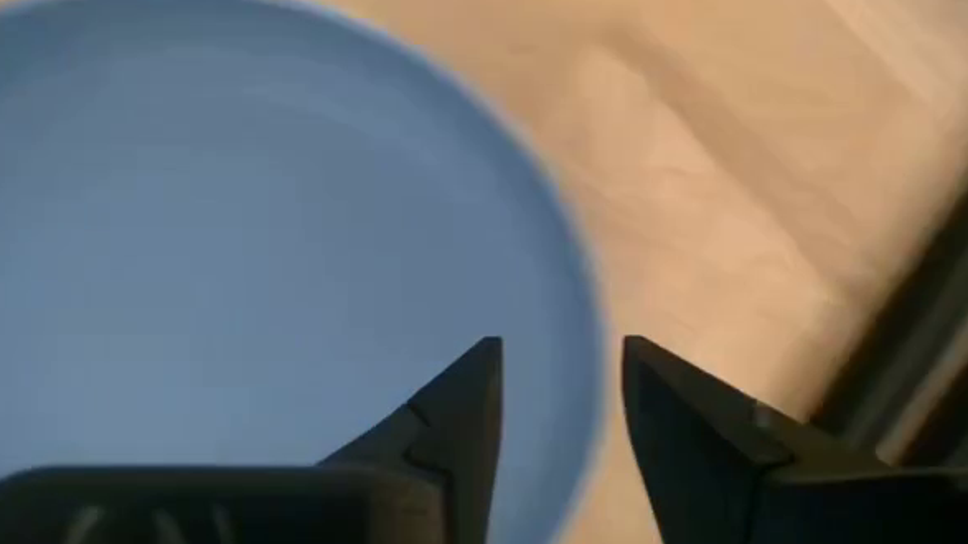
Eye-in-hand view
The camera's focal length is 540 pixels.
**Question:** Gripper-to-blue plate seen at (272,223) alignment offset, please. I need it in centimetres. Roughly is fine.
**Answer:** Left 8 cm and up 1 cm.

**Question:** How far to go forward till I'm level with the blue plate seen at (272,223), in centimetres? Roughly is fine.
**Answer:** ~6 cm.

